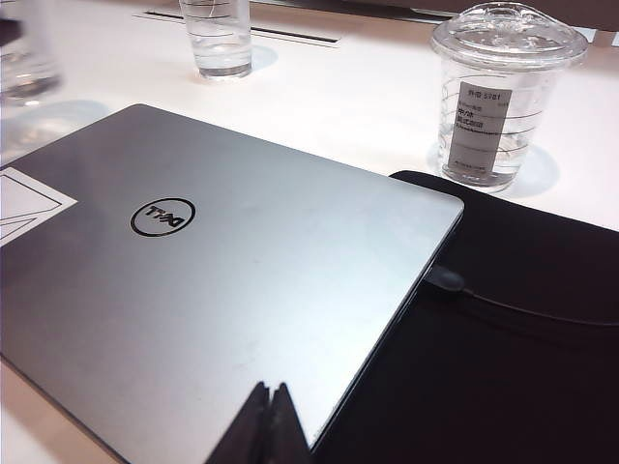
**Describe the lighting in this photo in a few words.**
Bright, slightly overexposed

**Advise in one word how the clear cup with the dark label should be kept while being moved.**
Upright

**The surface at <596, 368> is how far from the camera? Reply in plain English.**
The image puts the surface at <596, 368> at a depth of 8.3 inches.

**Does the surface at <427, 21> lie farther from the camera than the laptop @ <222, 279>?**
yes

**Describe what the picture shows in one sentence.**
A closed silver Dell laptop with a cable plugged into its side lies partly on a black mat on a white table, with clear cups of clear liquid around it and dark gripper tips at the bottom edge.

